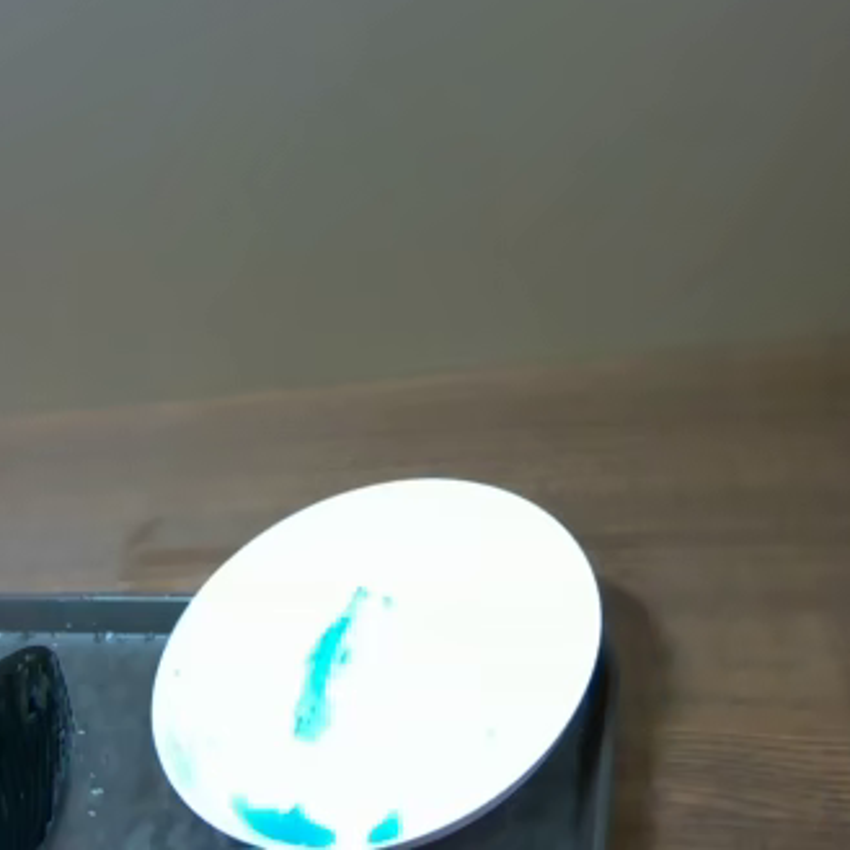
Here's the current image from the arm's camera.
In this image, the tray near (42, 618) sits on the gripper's left.
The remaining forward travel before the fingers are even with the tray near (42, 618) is 26.9 centimetres.
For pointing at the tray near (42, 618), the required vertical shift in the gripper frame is down.
